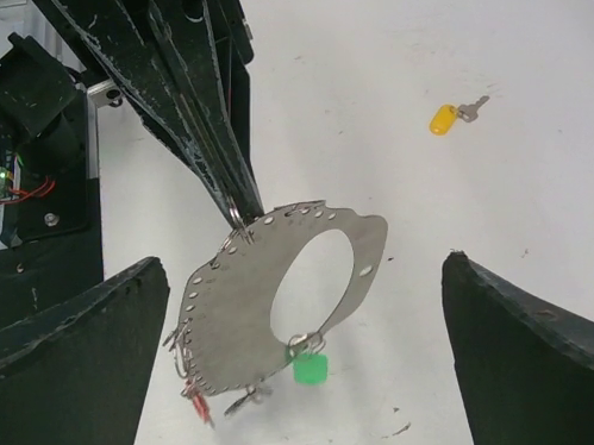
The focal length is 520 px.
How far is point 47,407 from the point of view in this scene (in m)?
0.083

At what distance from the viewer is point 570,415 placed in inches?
3.02

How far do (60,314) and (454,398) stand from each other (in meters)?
0.407

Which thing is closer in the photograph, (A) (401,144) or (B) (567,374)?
(B) (567,374)

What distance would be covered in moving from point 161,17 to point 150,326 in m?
0.107

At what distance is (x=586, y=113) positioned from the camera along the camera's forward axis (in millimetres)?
609

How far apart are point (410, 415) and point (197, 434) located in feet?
0.582

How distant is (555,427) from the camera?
81 mm

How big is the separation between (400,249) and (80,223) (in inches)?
12.81

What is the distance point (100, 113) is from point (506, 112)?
486mm

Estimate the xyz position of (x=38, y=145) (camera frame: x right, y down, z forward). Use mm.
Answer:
(-259, -77, 515)

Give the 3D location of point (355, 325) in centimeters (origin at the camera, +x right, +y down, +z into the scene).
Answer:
(5.4, 9.4, 47.3)

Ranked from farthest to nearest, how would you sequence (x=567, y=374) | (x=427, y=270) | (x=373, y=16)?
(x=373, y=16)
(x=427, y=270)
(x=567, y=374)

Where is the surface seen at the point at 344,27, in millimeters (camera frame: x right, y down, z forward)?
(65, -264, 687)

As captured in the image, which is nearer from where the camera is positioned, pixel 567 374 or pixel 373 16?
pixel 567 374

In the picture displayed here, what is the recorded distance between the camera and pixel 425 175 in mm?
562

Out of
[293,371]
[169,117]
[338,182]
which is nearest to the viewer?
[169,117]

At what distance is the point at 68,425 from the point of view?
9.0cm

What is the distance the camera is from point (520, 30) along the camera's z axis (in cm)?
68.8

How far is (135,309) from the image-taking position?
122 mm

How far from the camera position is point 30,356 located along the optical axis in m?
0.080

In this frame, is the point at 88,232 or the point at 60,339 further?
the point at 88,232

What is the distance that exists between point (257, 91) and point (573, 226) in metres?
0.387
